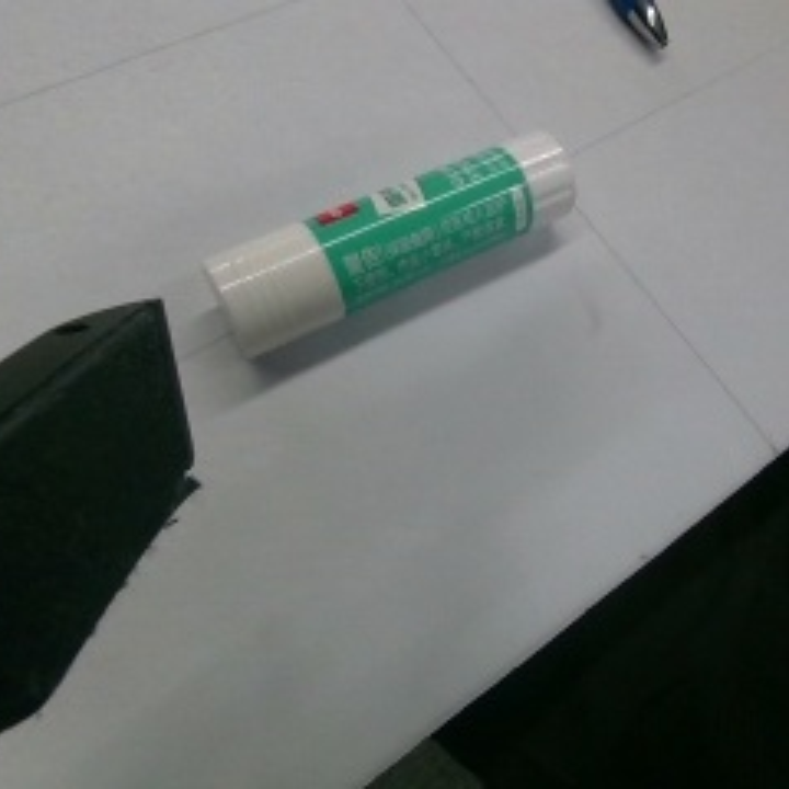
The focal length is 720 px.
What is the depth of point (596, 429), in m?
0.189
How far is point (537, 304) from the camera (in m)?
0.199
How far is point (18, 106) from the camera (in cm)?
19.4
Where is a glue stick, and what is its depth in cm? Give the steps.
Pixel: (343, 258)
Edges: (223, 311), (566, 159)
Size in the image = √((566 - 223)² + (311 - 159)²) = 375 px
Real size ≈ 9.5 cm
Distance from the camera = focal length × real size / size in the image = 720 × 9.5 / 375 = 18.2 cm
